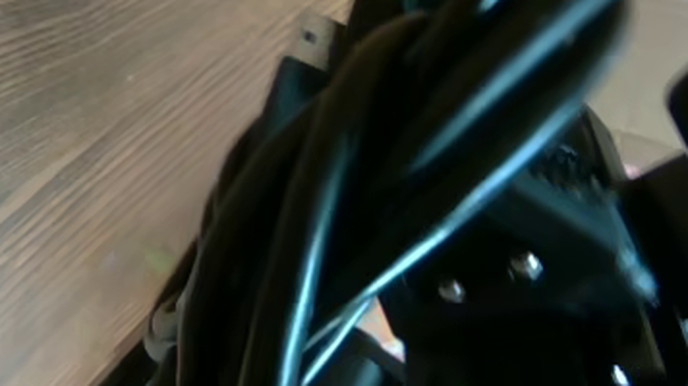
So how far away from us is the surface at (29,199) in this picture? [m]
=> The camera is 0.281m from the surface at (29,199).
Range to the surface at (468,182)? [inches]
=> Its depth is about 3.4in.
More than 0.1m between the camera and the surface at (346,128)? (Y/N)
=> N
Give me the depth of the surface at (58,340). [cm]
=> 35.5cm or so.
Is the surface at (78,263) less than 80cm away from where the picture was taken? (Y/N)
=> Y
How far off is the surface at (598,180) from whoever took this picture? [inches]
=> The surface at (598,180) sits about 6.9in away.
